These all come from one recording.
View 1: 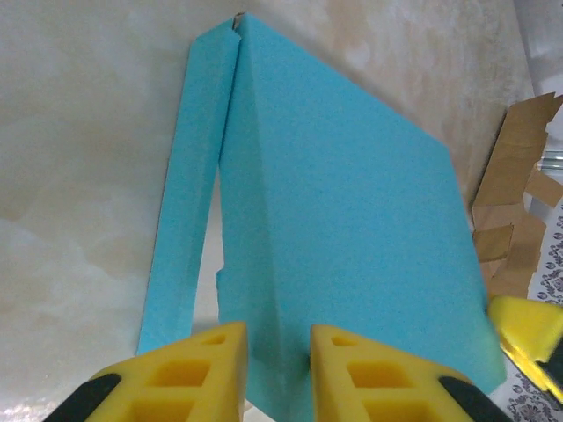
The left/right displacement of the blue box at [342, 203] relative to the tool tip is 2.5 cm to the right.
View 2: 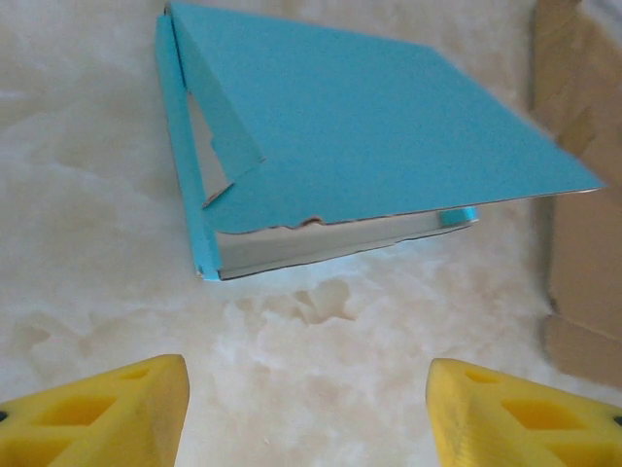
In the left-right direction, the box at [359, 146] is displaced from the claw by 1.9 cm to the right.
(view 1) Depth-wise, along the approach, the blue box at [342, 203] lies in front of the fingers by 5.3 cm.
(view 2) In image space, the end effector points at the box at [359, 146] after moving up.
